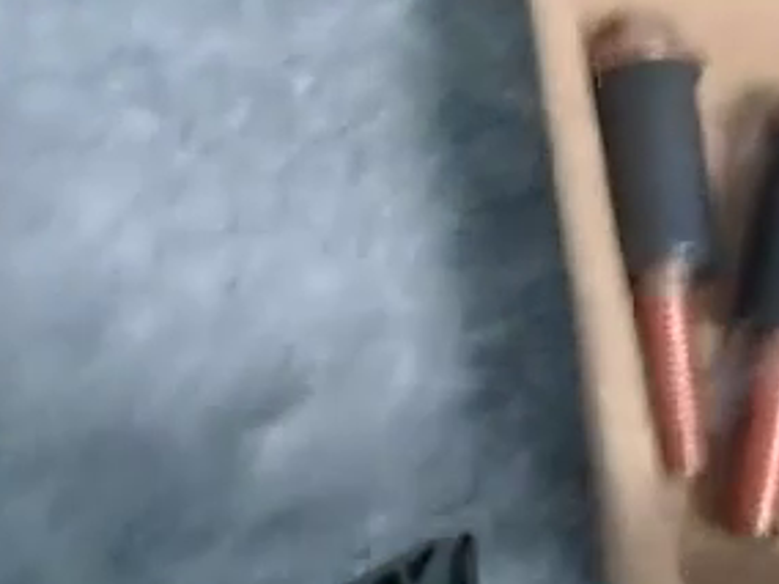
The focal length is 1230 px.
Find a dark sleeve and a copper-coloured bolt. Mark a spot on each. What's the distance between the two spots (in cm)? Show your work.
Dark sleeve: pixel (654, 163), depth ≈ 18.6 cm
Copper-coloured bolt: pixel (763, 437), depth ≈ 17.8 cm
Difference in the image plane ≈ 4.4 cm
Depth difference = 18.6 − 17.8 = 0.8 cm
Distance = √(difference in the image plane² + depth difference²) = √(4.4² + 0.8²) = 4.5 cm
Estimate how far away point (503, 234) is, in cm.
19.9
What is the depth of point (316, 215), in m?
0.198
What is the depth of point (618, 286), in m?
0.155
